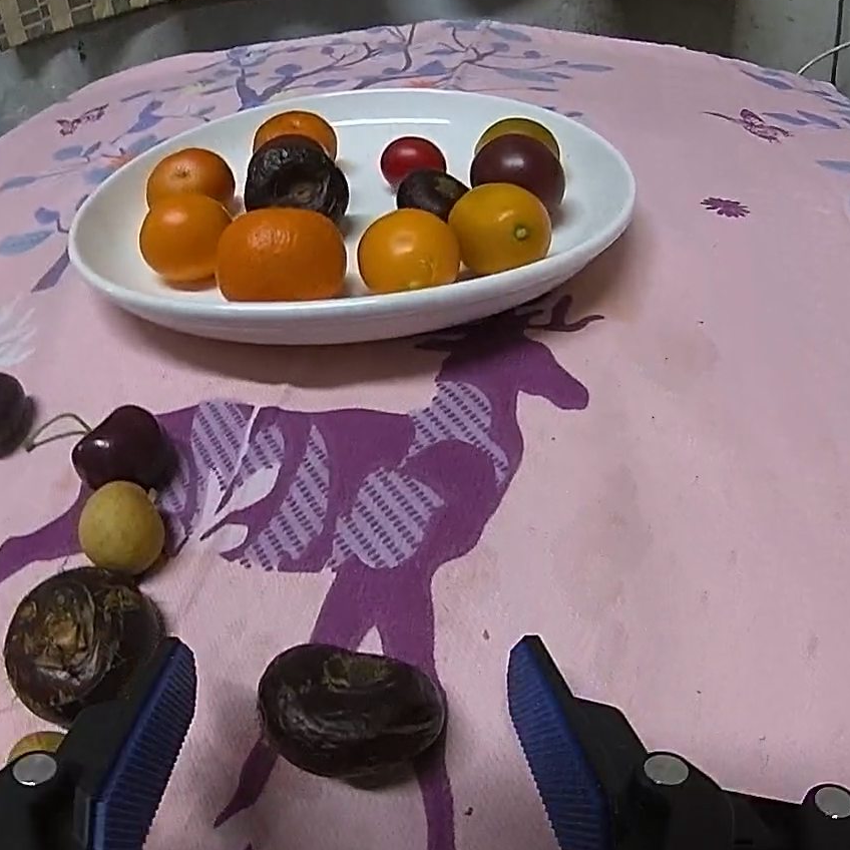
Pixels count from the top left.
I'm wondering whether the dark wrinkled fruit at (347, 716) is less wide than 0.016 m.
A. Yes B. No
B. No
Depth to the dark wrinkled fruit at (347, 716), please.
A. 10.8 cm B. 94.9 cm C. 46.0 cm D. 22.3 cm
A. 10.8 cm
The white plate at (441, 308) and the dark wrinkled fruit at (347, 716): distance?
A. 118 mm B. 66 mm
A. 118 mm
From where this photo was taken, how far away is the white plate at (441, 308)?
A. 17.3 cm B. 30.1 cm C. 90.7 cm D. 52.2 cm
A. 17.3 cm
